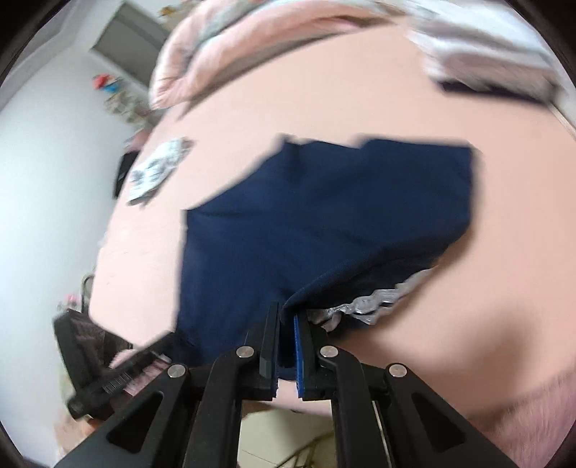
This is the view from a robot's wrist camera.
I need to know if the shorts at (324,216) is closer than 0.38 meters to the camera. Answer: Yes.
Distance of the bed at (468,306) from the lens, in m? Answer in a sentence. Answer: The estimated depth of the bed at (468,306) from the camera is 0.133 meters.
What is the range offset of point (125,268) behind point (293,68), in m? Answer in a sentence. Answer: With point (293,68) set to zero depth, point (125,268) sits at 0.071 meters.
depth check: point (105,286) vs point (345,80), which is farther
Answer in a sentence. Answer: Out of point (105,286) and point (345,80), the one further from the camera is point (105,286).
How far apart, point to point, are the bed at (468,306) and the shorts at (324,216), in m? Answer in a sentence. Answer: Measured in 3D, the distance from the bed at (468,306) to the shorts at (324,216) is 0.151 meters.
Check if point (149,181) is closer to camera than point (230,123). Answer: No.
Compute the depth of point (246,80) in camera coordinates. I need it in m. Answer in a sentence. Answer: The distance between the lens and point (246,80) is 0.584 meters.
